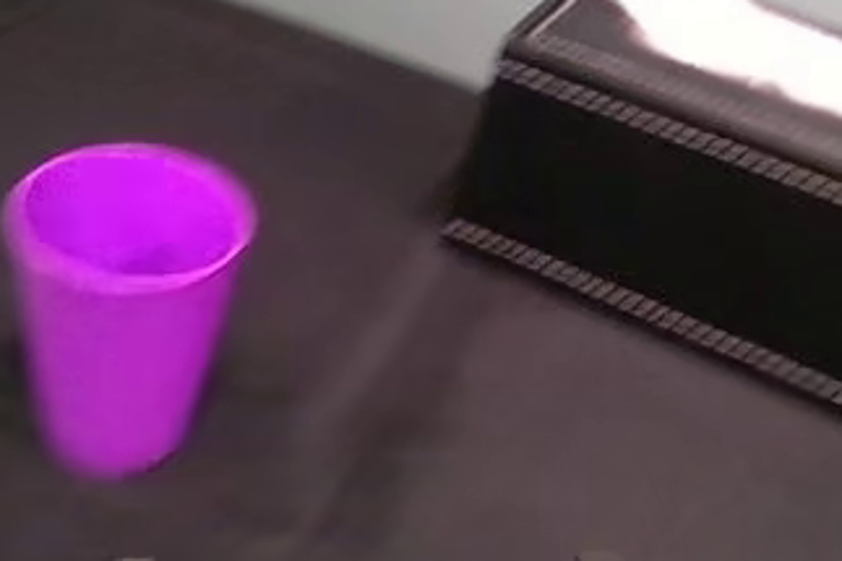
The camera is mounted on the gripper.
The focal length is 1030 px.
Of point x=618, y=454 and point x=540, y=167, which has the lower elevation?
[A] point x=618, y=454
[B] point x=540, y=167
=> A
